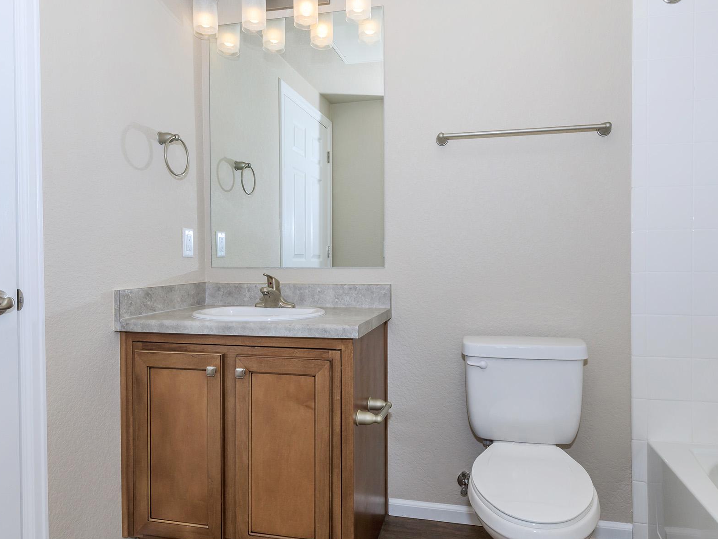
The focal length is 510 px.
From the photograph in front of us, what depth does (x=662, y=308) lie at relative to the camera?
1.90m

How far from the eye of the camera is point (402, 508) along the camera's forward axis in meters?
2.12

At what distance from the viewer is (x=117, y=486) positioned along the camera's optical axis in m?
1.75

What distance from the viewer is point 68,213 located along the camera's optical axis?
153 centimetres

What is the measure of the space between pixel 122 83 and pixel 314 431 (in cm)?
133

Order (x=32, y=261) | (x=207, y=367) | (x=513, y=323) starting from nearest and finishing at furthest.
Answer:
(x=32, y=261) → (x=207, y=367) → (x=513, y=323)

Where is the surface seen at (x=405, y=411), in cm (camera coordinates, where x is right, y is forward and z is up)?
(19, 213, -59)

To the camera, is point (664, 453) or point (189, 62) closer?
point (664, 453)

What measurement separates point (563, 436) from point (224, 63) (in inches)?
80.9

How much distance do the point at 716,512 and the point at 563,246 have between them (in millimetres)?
977

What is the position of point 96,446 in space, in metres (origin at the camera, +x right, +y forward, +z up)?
(-0.85, 1.65, -0.57)

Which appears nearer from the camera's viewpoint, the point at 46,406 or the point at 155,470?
the point at 46,406

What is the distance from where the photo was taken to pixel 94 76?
64.7 inches

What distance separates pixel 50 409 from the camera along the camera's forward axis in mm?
1467

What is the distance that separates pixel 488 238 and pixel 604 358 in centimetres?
63

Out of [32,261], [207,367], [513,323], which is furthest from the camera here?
[513,323]

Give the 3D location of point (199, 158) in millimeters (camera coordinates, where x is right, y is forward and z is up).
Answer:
(-703, 2275, 484)

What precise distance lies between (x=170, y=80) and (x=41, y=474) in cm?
148

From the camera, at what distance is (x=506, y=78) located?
203 cm

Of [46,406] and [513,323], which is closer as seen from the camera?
[46,406]

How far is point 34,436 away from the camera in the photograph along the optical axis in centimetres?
141

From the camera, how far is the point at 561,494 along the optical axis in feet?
4.66

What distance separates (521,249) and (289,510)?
1272 millimetres
